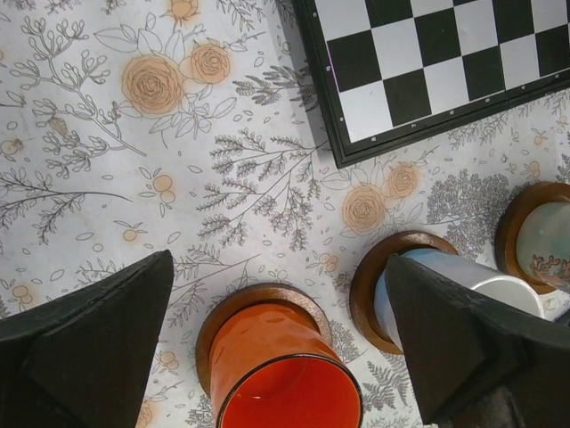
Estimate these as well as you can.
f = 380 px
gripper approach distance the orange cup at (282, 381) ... 0.013 metres.
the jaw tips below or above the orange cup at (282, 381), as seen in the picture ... Above.
